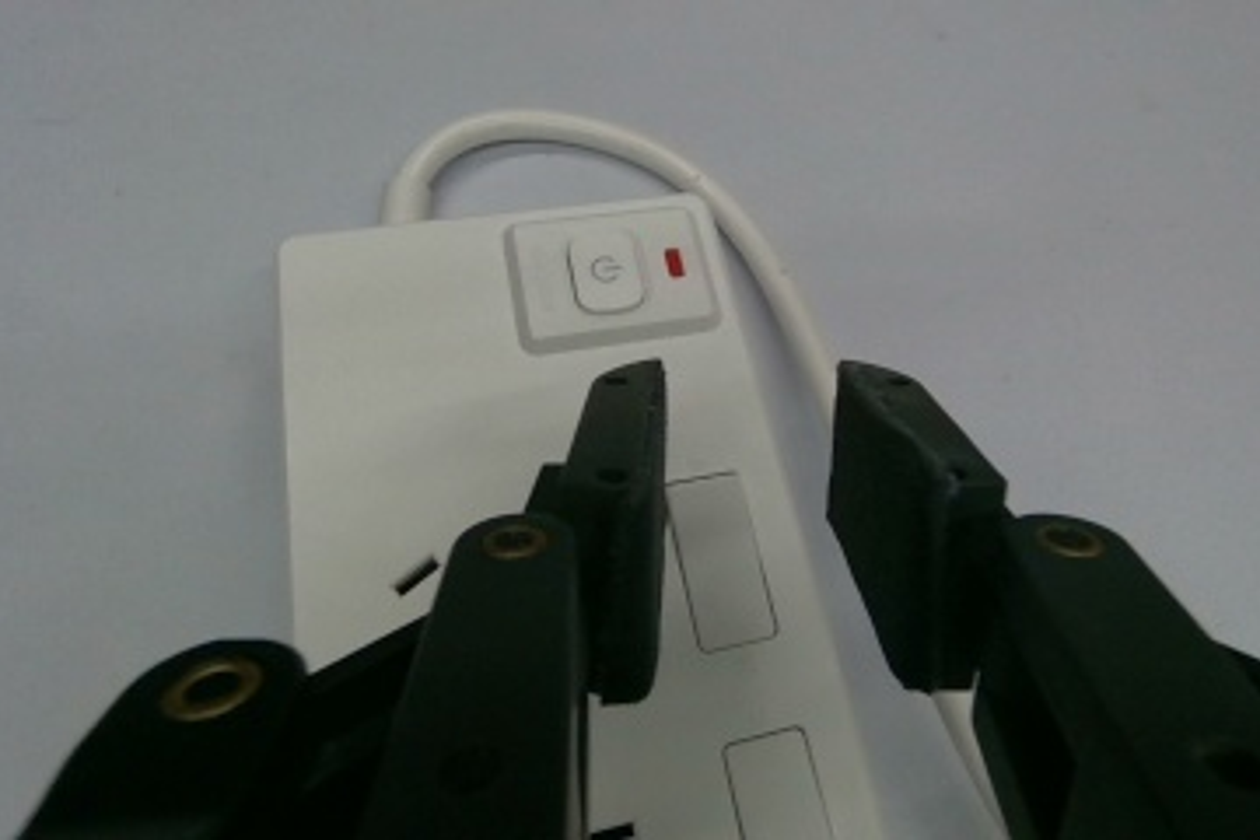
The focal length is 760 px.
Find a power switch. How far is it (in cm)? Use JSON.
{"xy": [603, 250], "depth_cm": 14.8}
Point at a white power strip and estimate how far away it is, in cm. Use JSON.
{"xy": [460, 323], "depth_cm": 14.1}
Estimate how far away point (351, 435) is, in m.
0.131
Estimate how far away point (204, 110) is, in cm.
18.0
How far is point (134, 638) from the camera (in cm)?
13.6
